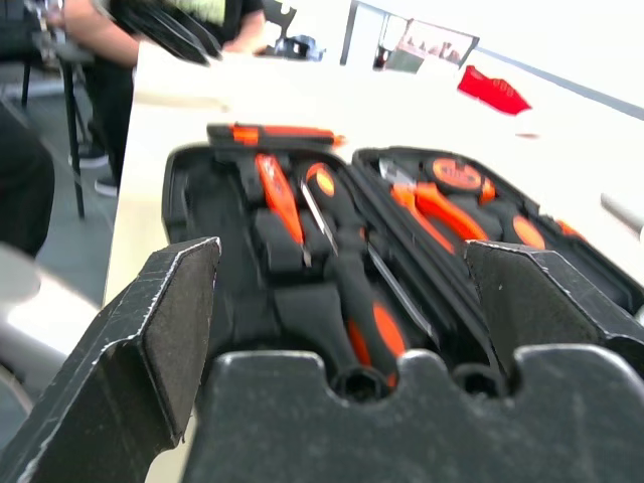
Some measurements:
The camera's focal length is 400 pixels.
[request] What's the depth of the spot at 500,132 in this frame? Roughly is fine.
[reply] 632 mm
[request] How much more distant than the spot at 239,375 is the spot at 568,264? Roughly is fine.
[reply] 23 mm
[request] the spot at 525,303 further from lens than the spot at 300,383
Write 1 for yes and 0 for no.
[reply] 1
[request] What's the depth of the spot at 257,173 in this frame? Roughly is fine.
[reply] 302 mm
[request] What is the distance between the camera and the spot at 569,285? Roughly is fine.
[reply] 66 mm
